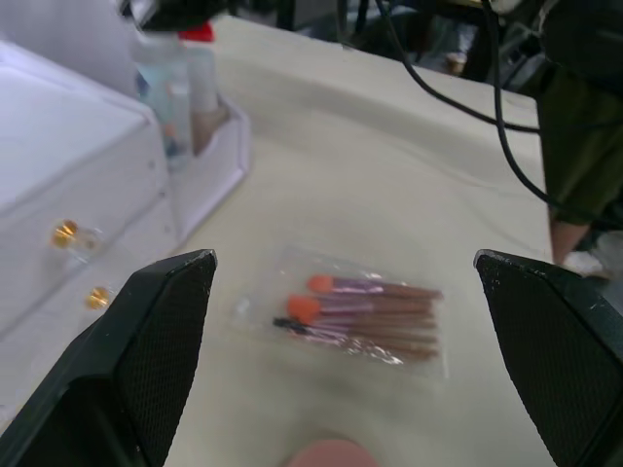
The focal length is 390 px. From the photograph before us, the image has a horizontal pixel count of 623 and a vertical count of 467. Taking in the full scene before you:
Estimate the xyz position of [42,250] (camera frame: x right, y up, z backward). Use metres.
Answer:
(-0.125, -0.009, -0.176)

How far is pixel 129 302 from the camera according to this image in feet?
0.220

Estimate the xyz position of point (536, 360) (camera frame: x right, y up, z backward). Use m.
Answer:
(0.045, -0.026, -0.075)

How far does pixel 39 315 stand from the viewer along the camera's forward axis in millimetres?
186

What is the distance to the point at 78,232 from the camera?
0.192m

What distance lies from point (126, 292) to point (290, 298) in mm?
226

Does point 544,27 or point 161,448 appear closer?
point 161,448

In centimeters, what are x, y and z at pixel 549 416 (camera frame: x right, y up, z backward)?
(4.5, -3.5, -7.0)

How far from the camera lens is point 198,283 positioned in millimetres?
87

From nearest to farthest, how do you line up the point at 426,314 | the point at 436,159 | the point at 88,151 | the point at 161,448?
the point at 161,448 < the point at 88,151 < the point at 426,314 < the point at 436,159

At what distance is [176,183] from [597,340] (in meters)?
0.268

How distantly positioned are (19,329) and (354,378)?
0.620ft

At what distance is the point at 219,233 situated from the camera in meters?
0.340

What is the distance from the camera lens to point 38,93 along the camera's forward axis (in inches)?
9.48

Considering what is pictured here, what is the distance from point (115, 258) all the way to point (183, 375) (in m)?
0.173

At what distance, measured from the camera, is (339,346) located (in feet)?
0.878

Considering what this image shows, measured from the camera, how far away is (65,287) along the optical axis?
0.196 meters

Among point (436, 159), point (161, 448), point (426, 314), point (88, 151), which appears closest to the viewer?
point (161, 448)

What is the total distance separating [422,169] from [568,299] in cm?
38.7

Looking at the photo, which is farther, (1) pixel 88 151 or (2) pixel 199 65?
(2) pixel 199 65

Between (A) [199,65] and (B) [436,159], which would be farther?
(B) [436,159]

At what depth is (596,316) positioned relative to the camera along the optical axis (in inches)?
2.48

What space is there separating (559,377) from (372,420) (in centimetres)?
18.8
